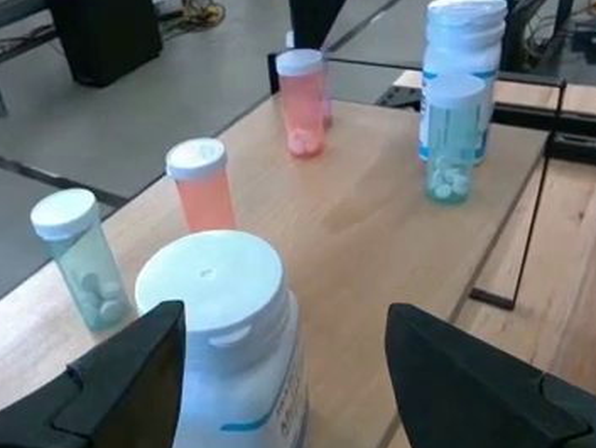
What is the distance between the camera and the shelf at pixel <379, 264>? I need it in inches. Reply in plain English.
The camera is 10.2 in from the shelf at pixel <379, 264>.
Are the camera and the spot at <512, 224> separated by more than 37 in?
nope
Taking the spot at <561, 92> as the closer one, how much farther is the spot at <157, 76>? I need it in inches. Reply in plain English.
Something like 98.1 in.
